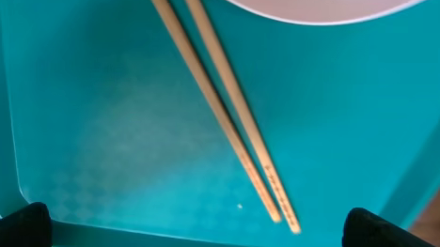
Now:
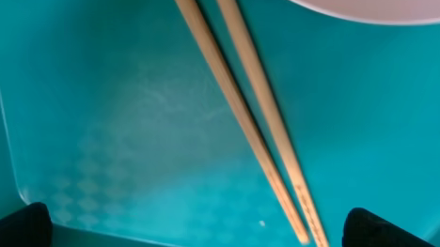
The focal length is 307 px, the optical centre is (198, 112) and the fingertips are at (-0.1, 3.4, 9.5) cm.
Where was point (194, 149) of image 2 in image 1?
[178, 141]
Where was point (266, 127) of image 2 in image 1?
[236, 115]
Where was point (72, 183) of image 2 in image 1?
[70, 178]
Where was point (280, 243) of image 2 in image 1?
[257, 225]
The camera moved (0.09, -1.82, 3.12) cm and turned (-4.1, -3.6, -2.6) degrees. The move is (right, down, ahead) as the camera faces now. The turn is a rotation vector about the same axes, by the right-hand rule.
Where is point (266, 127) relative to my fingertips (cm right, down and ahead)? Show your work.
In image 1: (236, 115)
Lens distortion: small
Without the rotation = (236, 115) rotated by (4.1, 3.6, 2.6) degrees = (256, 95)
Disparity in y = 95 - 127 = -32 px
Pixels from centre = 95 - 112 = -17 px
Depth = (focal length * move down - pixels from centre * move ahead) / disparity = (307 * (-1.82) - (-17) * 3.12) / (-32) = (-558.74 - (-53.04)) / (-32) = -505.7 / (-32) = 15.8 cm
Right of the camera = (x - centre x) * depth / focal length = (266 - 198) * 15.8 / 307 = 3.5 cm
Down from the camera = (y - centre y) * depth / focal length = (127 - 112) * 15.8 / 307 = 0.8 cm
Offset = (right, down, depth) - fingertips = (3.5, 0.8, 15.8) - (-0.1, 3.4, 9.5) = (3.6, -2.6, 6.3) cm
Between the fingers? no
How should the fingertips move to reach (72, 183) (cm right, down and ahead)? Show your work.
In image 1: (70, 178)
Lens distortion: small
Without the rotation = (70, 178) rotated by (4.1, 3.6, 2.6) degrees = (91, 149)
Disparity in y = 149 - 183 = -34 px
Pixels from centre = 149 - 112 = 37 px
Depth = (focal length * move down - pixels from centre * move ahead) / disparity = (307 * (-1.82) - 37 * 3.12) / (-34) = (-558.74 - 115.44) / (-34) = -674.18 / (-34) = 19.8 cm
Right of the camera = (x - centre x) * depth / focal length = (72 - 198) * 19.8 / 307 = -8.1 cm
Down from the camera = (y - centre y) * depth / focal length = (183 - 112) * 19.8 / 307 = 4.6 cm
Offset = (right, down, depth) - fingertips = (-8.1, 4.6, 19.8) - (-0.1, 3.4, 9.5) = (-8.0, 1.2, 10.3) cm
Between the fingers? no
